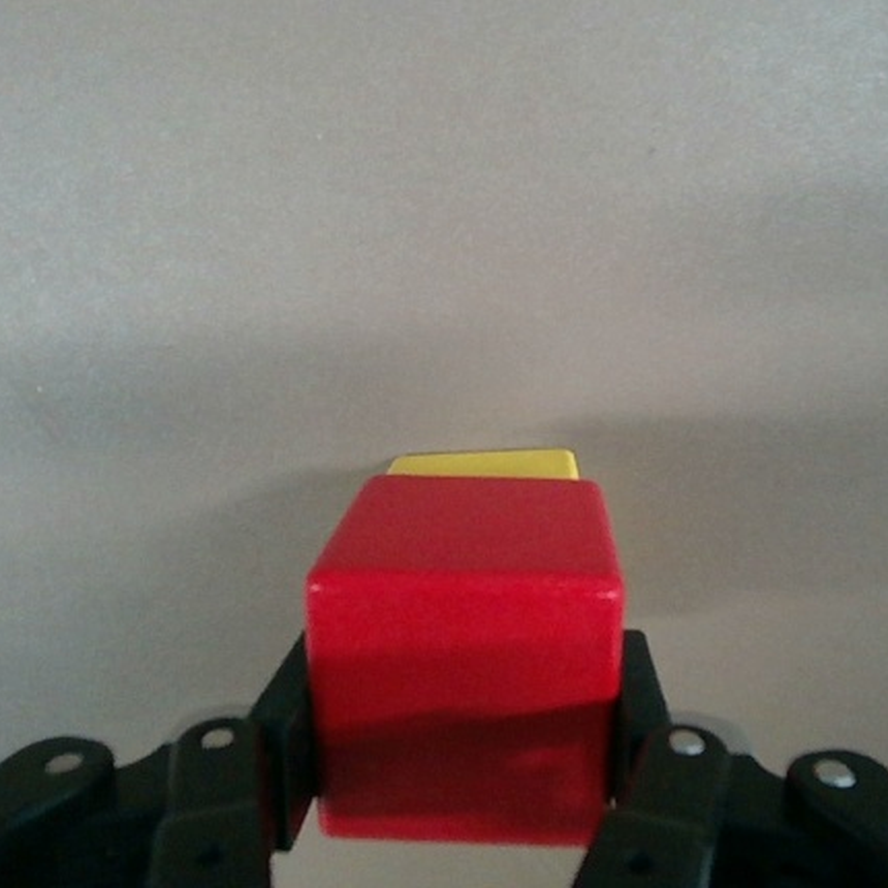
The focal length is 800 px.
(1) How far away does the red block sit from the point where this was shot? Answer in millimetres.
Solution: 126 millimetres
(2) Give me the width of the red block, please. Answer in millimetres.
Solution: 50 millimetres
